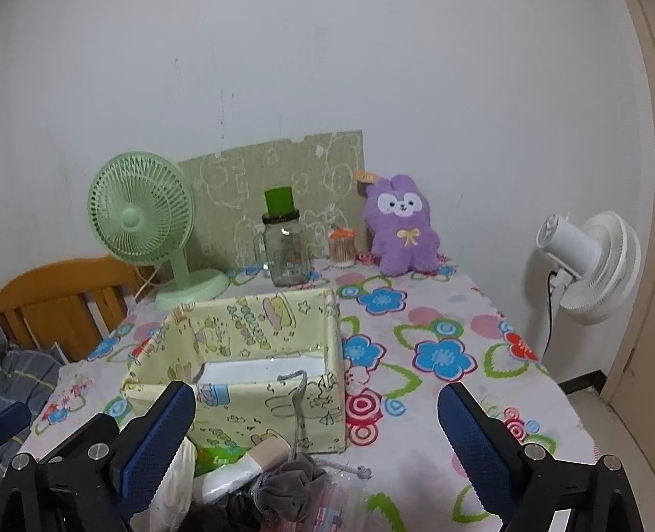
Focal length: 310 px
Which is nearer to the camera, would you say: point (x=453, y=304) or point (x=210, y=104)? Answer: point (x=453, y=304)
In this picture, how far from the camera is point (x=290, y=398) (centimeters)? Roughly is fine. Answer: 22 cm
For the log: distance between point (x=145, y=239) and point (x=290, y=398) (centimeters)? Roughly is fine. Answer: 42 cm
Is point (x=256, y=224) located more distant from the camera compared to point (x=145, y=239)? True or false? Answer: true
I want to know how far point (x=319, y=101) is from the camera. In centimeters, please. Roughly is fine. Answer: 61 cm
